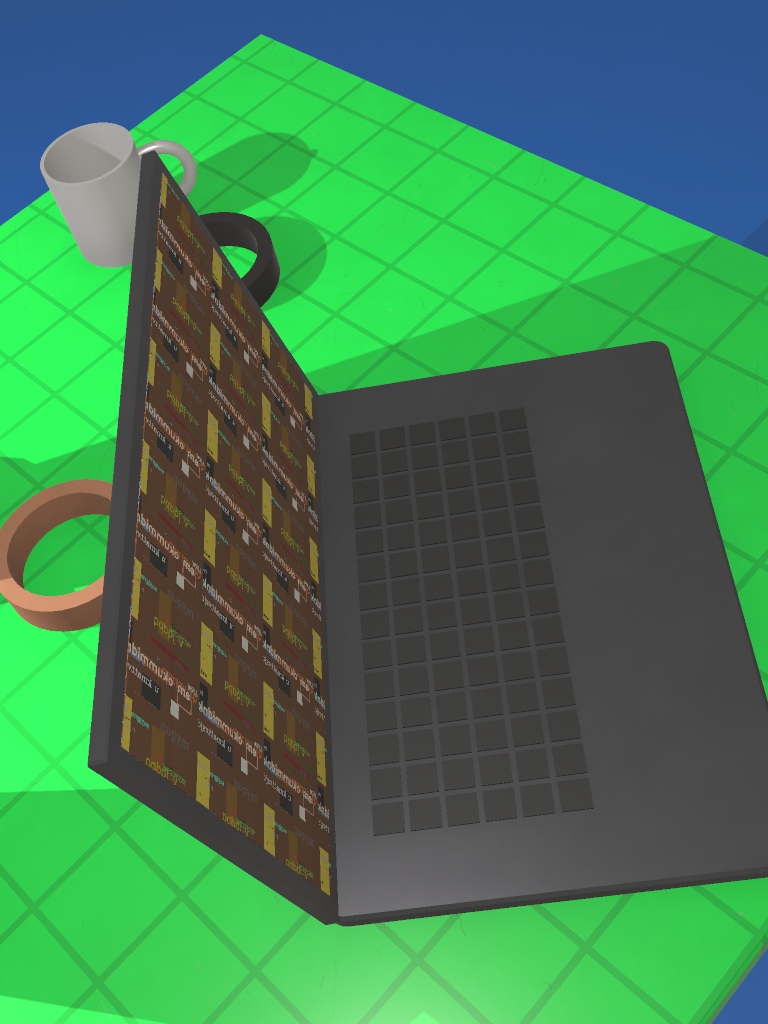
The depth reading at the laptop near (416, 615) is 0.673 meters.
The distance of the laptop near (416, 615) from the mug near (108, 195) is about 0.403 meters.
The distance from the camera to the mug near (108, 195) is 0.858 meters.
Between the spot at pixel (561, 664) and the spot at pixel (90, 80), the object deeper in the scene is the spot at pixel (90, 80).
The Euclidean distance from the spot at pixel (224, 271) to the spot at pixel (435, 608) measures 0.224 meters.
